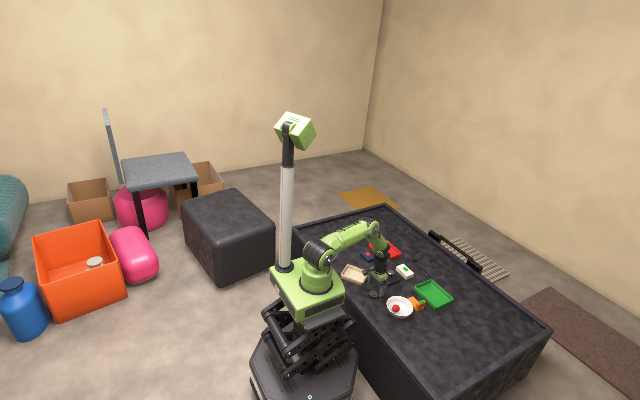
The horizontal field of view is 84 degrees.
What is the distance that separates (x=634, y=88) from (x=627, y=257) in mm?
1161

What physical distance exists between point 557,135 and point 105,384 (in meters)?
3.42

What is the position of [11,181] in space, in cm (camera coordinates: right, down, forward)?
(-238.9, -14.3, 274.4)

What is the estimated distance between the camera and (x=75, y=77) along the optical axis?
2.91 metres

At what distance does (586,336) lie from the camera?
2331mm

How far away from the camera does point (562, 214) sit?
2.84 m

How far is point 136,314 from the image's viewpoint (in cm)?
223.3

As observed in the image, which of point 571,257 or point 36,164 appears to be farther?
point 36,164

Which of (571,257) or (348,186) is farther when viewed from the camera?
(348,186)

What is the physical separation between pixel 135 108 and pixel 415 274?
2.82m

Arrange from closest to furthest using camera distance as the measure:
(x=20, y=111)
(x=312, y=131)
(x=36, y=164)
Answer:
(x=312, y=131) → (x=20, y=111) → (x=36, y=164)

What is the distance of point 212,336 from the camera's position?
2136 millimetres

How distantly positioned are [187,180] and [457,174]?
8.557ft

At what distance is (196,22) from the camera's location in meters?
3.16

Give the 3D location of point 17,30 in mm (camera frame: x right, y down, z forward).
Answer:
(-2223, -1245, 2604)

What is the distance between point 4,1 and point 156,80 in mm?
1079

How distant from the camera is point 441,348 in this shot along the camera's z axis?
1.73 meters

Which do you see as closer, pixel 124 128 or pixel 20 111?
pixel 20 111

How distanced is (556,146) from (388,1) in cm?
244.3

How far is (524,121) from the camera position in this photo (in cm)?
295.0

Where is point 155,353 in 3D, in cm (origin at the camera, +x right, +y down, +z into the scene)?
(-93.4, 87.1, 201.2)

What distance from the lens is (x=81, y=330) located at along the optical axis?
2.10 metres

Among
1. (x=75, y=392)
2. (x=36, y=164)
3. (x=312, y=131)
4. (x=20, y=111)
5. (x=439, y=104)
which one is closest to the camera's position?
(x=312, y=131)
